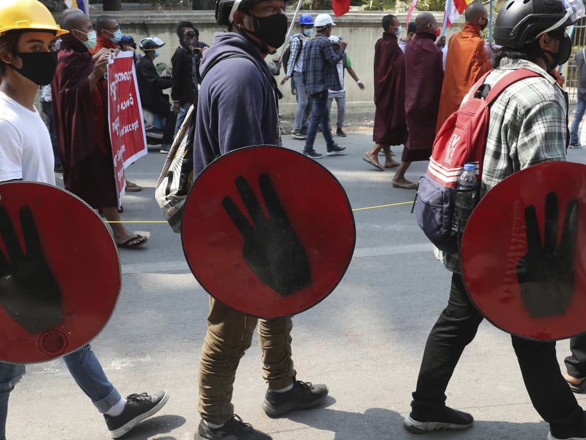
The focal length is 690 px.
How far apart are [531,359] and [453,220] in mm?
637

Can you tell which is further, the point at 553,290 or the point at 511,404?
the point at 511,404

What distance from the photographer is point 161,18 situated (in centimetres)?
1228

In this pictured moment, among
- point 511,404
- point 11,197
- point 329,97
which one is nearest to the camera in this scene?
point 11,197

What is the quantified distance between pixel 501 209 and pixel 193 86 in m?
7.34

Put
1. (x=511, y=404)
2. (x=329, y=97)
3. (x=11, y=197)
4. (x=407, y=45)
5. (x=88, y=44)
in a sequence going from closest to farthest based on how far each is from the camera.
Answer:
1. (x=11, y=197)
2. (x=511, y=404)
3. (x=88, y=44)
4. (x=407, y=45)
5. (x=329, y=97)

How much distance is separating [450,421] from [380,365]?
2.28 feet

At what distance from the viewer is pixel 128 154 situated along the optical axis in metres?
6.00

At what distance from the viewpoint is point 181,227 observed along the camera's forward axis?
7.32 feet

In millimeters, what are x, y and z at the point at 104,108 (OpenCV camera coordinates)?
(-1528, -908, 5582)

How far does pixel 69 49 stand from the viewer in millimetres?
5416

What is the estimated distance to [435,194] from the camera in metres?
2.56

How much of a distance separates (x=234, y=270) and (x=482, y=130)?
3.38 feet

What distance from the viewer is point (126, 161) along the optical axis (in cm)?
595

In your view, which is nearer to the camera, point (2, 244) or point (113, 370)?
point (2, 244)

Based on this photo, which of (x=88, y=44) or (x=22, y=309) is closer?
(x=22, y=309)

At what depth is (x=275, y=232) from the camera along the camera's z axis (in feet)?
7.60

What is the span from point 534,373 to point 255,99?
1485 mm

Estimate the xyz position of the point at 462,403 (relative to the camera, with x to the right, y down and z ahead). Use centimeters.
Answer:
(79, 85, 320)

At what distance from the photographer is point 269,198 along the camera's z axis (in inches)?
89.7

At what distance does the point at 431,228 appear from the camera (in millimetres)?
2561

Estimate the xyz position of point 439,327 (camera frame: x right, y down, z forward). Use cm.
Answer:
(60, 44, 280)

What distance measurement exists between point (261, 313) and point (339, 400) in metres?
1.14
